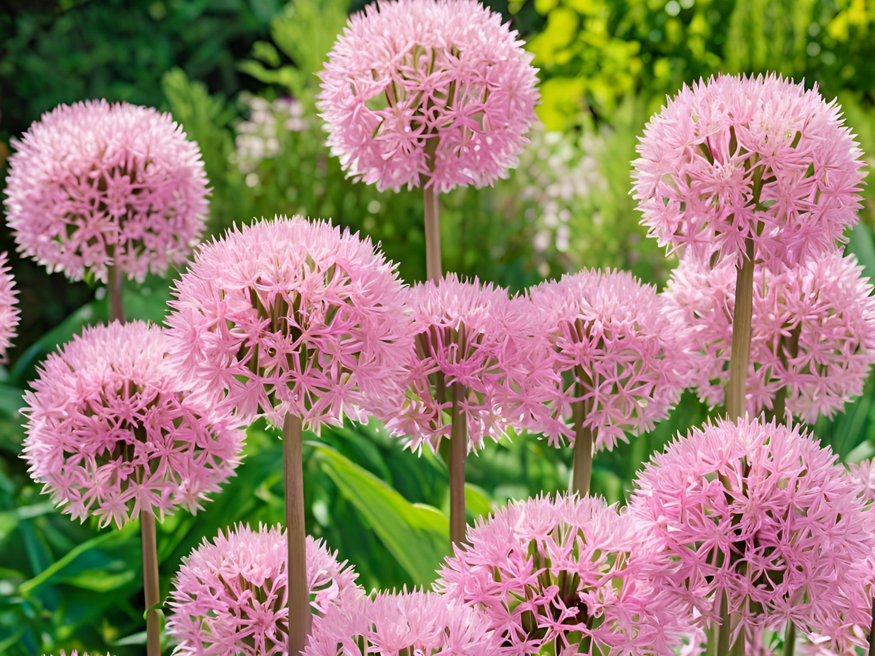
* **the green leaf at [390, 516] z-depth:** 87.3 cm
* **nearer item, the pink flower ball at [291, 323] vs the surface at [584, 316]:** the pink flower ball at [291, 323]
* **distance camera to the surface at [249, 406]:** 58.0 cm
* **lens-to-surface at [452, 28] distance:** 72.6 cm
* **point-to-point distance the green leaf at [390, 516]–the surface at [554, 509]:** 29.7 cm
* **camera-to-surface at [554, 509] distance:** 58.9 cm
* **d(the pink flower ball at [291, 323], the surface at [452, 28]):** 22.3 cm
